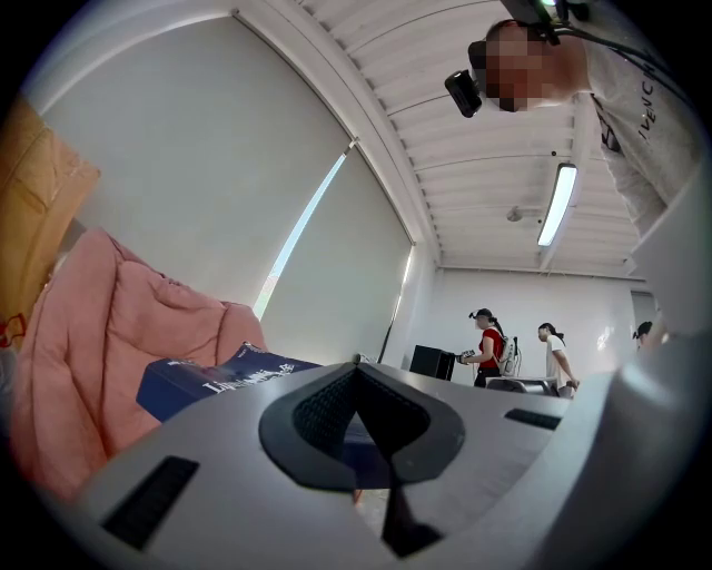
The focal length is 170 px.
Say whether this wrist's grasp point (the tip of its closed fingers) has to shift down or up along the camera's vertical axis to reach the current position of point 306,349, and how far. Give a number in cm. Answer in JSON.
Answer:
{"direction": "down", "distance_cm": 40.1}

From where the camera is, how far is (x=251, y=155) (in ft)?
2.269

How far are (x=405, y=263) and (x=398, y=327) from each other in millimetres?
905

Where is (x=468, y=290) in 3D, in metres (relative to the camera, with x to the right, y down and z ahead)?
(2.026, 0.159, 2.613)

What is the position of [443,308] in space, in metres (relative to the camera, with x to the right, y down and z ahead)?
(1.563, 0.488, 2.702)

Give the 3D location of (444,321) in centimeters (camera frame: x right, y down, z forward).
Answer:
(153.8, 68.2, 260.2)

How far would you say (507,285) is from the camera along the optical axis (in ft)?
7.471

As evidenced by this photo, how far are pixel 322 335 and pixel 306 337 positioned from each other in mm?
140

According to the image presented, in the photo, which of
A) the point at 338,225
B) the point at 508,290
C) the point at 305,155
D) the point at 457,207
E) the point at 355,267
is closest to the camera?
the point at 305,155

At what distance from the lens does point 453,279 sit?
283.7cm

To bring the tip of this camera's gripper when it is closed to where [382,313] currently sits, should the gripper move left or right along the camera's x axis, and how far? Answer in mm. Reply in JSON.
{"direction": "right", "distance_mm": 314}

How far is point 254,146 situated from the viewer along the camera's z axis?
0.690 metres

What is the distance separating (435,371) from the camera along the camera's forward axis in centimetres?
161.4

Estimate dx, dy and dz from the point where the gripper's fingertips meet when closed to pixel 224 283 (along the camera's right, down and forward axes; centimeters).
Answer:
(-60.5, -4.2, 55.5)

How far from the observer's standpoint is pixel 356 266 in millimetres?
1442

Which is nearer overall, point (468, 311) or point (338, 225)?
point (338, 225)

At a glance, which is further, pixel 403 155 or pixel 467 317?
pixel 467 317

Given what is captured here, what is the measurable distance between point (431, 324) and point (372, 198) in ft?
7.316

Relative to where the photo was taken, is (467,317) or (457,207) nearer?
(457,207)

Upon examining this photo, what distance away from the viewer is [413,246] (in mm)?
2530

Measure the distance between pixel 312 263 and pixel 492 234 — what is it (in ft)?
8.632

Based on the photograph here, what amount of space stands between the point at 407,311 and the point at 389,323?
0.968 ft

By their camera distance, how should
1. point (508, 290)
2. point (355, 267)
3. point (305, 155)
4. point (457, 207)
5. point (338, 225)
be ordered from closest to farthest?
point (305, 155), point (338, 225), point (355, 267), point (457, 207), point (508, 290)

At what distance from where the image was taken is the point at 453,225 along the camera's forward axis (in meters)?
2.277

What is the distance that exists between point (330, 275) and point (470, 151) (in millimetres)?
1879

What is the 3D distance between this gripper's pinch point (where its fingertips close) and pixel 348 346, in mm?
1410

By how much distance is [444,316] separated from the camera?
8.638 feet
